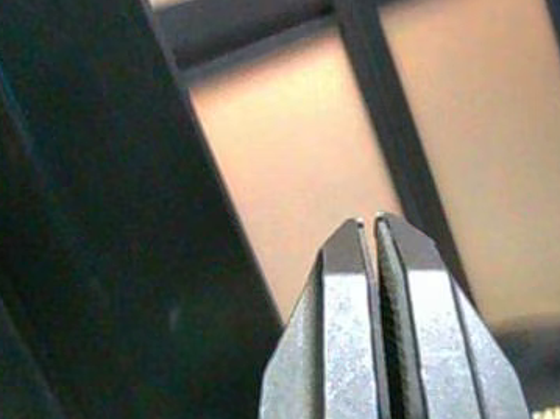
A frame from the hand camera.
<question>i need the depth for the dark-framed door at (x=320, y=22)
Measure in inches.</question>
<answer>30.3 inches</answer>
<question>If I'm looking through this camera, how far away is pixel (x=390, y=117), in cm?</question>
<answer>81.4 centimetres</answer>
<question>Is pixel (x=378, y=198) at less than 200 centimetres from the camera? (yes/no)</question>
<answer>Yes</answer>
